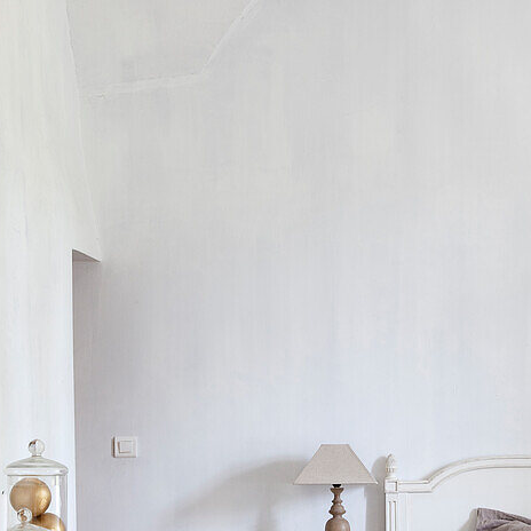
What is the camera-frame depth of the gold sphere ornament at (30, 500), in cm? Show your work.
Opposite edges: (9, 497), (51, 497)
Actual size across the view ~ 10.3 cm
Size in the image = 51 - 9 = 42 px
Focal length ~ 1110 px
Distance from the camera = focal length * actual size / size in the image = 1110 * 10.3 / 42 = 272.2 cm
